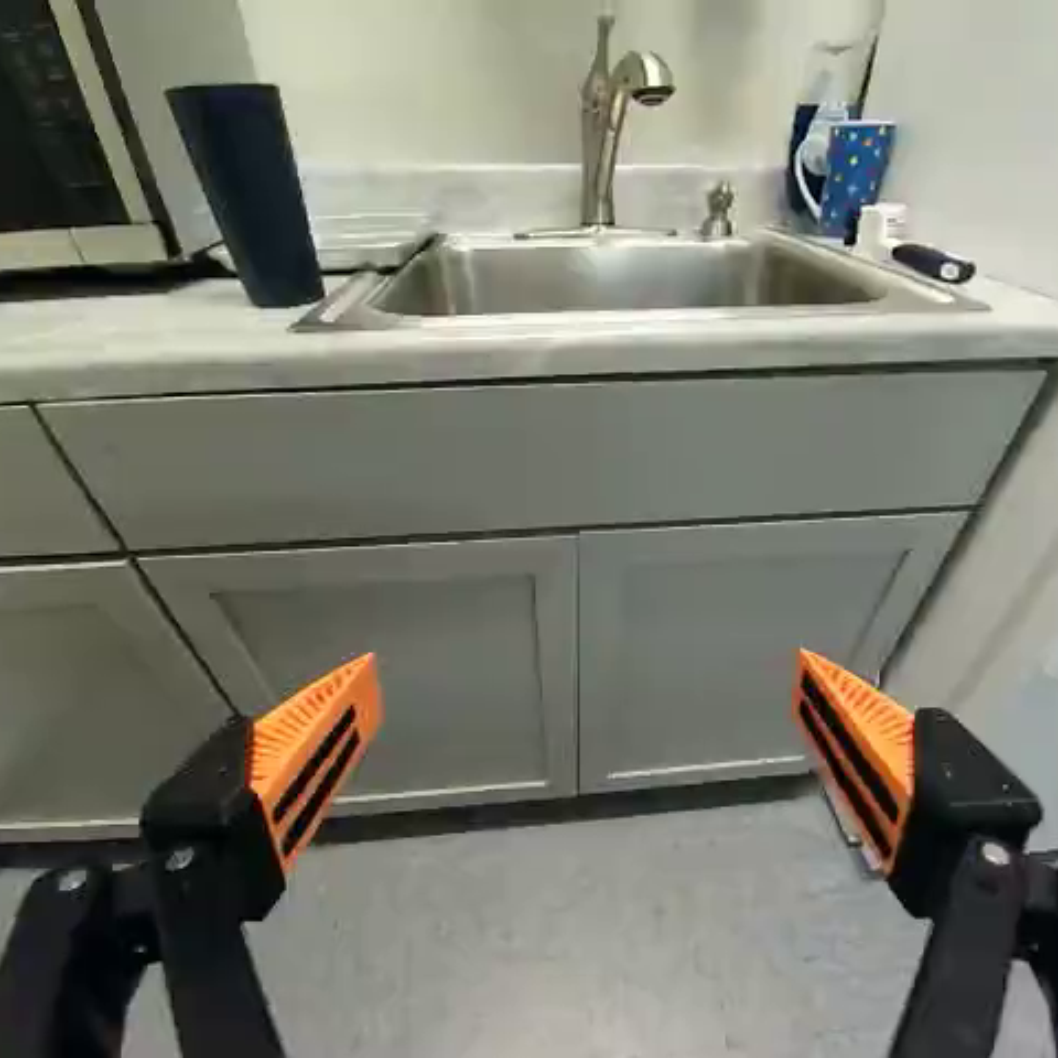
* **gripper opening for the tall dark cup at (252, 195) (cm):** 8.1
* **the patterned blue cup at (854, 170) depth from viewpoint (cm):** 75.7
* **far object the faucet at (613, 122) vs the counter at (56, 344):** faucet
